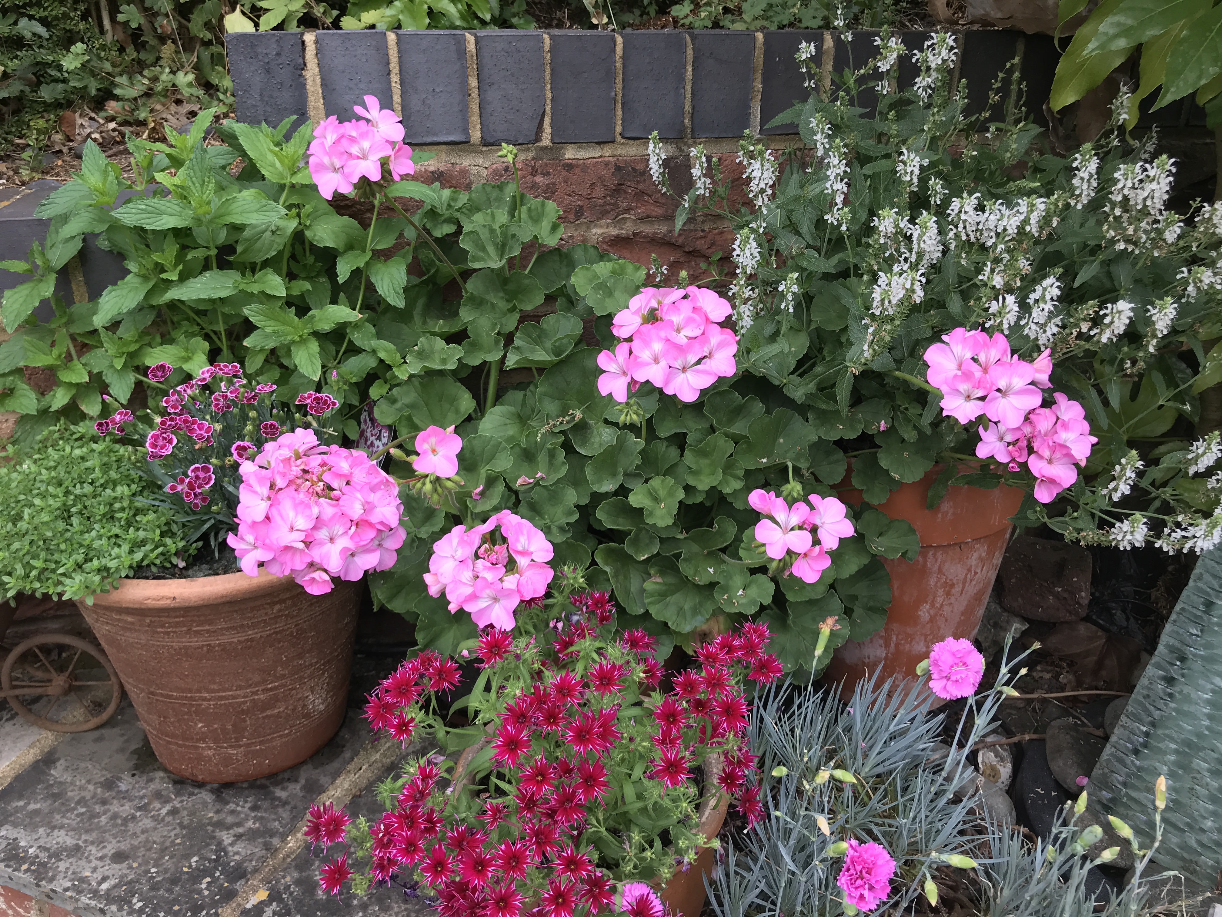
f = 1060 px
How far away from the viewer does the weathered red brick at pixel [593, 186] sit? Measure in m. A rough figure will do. 1.02 metres, roughly.
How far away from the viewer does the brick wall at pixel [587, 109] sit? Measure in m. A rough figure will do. 0.99 metres, roughly.
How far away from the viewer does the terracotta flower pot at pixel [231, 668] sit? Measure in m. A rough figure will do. 0.88 metres, roughly.
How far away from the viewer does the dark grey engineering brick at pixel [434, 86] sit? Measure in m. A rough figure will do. 0.96 metres, roughly.
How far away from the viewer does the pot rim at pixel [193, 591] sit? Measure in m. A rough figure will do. 0.83 metres, roughly.
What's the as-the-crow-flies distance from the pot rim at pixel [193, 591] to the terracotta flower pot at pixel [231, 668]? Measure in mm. It comes to 84 millimetres.
